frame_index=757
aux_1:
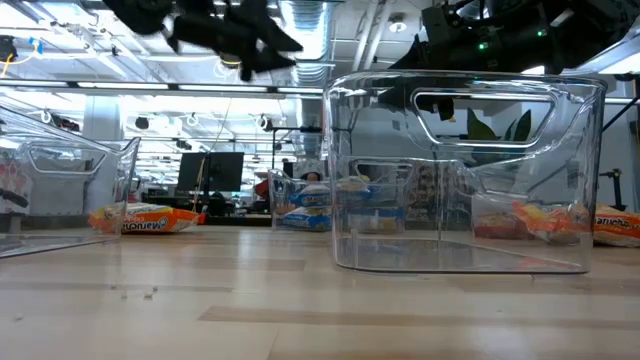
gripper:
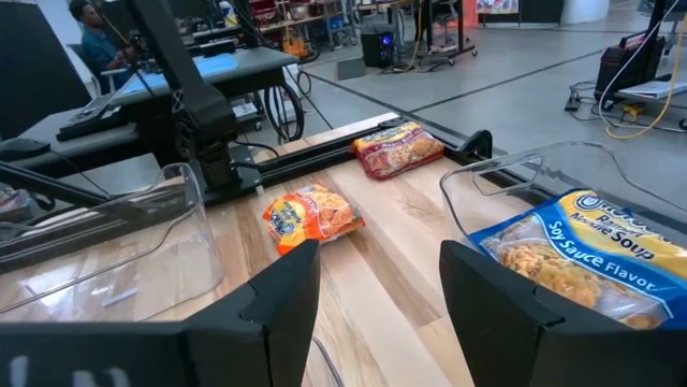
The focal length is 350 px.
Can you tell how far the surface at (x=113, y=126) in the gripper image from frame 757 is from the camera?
About 0.850 m from the camera.
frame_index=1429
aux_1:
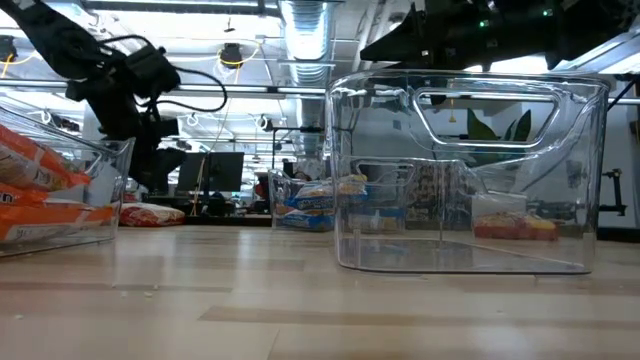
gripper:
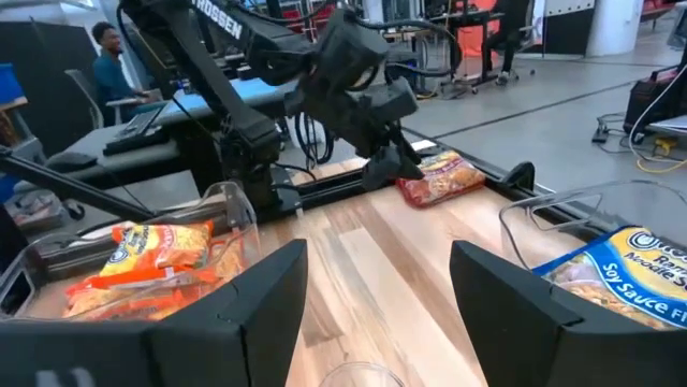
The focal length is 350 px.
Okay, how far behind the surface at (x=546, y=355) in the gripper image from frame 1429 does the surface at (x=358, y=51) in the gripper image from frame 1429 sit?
Around 0.319 m deeper.
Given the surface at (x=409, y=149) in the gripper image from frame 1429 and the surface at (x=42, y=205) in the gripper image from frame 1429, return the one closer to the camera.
The nearer one is the surface at (x=409, y=149) in the gripper image from frame 1429.
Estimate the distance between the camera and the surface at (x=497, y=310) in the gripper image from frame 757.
It's about 0.073 m away.
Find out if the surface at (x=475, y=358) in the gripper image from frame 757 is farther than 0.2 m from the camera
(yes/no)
no
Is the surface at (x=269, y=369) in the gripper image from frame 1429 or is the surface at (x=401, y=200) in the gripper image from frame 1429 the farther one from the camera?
My answer is the surface at (x=401, y=200) in the gripper image from frame 1429.
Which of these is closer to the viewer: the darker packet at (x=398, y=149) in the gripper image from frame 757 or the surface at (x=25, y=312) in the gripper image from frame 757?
The surface at (x=25, y=312) in the gripper image from frame 757 is closest.
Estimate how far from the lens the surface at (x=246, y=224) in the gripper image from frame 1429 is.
Its depth is about 0.512 m.
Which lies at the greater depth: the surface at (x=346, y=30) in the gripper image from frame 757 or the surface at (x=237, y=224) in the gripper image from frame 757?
The surface at (x=346, y=30) in the gripper image from frame 757 is farther.
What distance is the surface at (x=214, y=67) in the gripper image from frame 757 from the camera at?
That's 0.997 m.
